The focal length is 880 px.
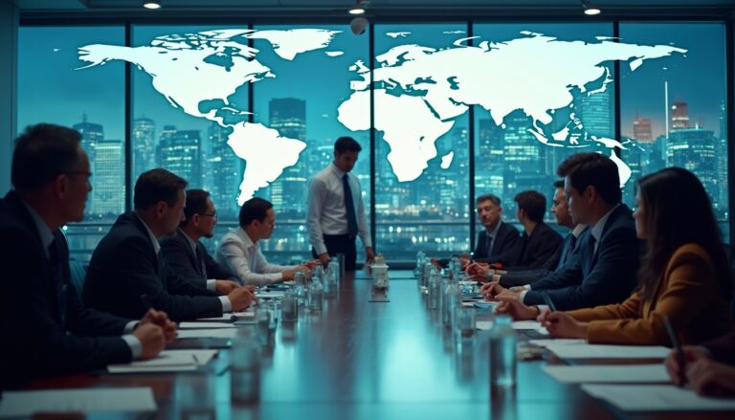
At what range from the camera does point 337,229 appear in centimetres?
682

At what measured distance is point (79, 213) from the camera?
99.5 inches

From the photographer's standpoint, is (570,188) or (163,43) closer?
(570,188)

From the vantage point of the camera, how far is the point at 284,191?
8.22 metres

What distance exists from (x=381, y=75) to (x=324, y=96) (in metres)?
0.56

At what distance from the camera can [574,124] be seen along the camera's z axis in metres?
8.09

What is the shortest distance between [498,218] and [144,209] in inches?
156

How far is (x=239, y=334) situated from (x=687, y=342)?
1.34 meters

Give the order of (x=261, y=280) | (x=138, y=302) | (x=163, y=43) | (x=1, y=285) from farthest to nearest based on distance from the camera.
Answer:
(x=163, y=43), (x=261, y=280), (x=138, y=302), (x=1, y=285)

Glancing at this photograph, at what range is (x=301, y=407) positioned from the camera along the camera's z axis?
1808 millimetres

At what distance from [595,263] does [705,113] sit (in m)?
5.23

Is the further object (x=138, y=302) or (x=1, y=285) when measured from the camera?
(x=138, y=302)

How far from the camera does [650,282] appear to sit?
2676 millimetres

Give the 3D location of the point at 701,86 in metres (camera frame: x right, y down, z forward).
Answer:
(3.09, -1.15, 8.12)

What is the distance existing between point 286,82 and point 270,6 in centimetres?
71

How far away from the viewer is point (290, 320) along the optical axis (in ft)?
10.8

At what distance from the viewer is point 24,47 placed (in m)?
8.08

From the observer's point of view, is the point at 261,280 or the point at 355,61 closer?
the point at 261,280

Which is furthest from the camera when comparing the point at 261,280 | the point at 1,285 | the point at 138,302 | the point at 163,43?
the point at 163,43

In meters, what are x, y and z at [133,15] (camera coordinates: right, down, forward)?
(-2.12, -1.76, 7.95)

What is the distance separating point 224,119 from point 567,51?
3.23 meters

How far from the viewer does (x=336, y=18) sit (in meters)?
8.04

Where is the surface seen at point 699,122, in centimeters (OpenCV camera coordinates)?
(309, -81, 817)
